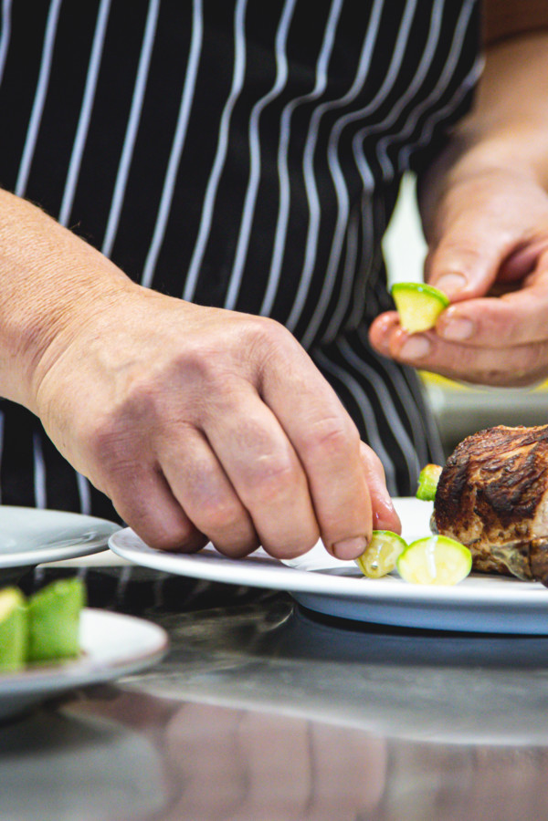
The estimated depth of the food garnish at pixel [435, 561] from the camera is 531 millimetres.
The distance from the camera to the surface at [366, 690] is 458 millimetres.
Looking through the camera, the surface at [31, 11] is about 776 millimetres away.
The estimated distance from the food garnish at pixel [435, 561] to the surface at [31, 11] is 418 millimetres.
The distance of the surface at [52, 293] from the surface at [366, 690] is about 220 millimetres.
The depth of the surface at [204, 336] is 532 millimetres.
